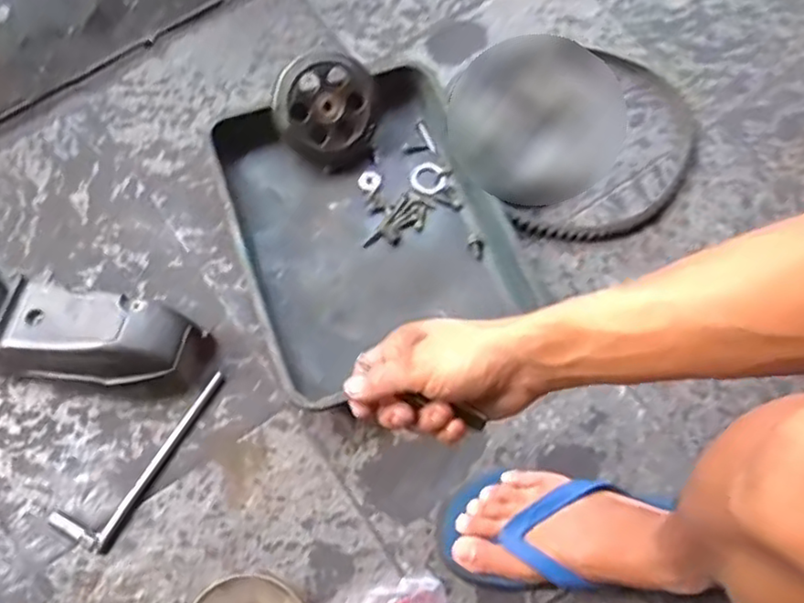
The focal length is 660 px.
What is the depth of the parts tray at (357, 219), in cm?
70.8
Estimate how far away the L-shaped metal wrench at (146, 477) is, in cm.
66.7
